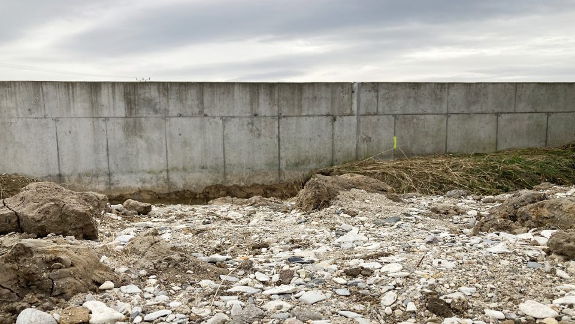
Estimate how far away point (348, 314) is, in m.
2.580
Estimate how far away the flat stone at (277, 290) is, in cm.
291.0
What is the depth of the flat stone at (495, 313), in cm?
253.1
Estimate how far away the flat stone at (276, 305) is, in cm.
269.2
